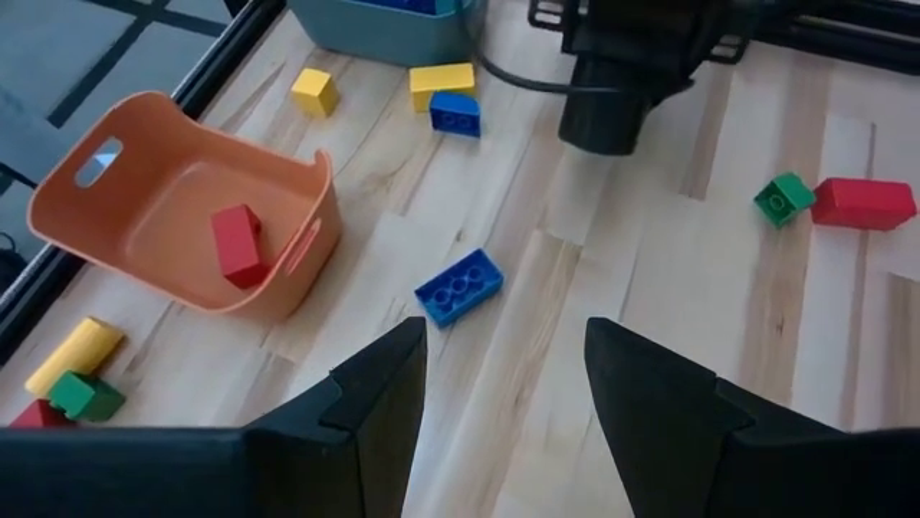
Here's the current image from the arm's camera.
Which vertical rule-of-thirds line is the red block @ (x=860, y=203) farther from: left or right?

left

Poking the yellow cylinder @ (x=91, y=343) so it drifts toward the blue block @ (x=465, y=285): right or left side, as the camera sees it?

left

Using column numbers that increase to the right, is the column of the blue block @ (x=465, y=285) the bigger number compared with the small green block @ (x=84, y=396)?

yes

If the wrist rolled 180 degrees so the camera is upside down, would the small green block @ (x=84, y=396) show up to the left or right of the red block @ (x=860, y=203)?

right

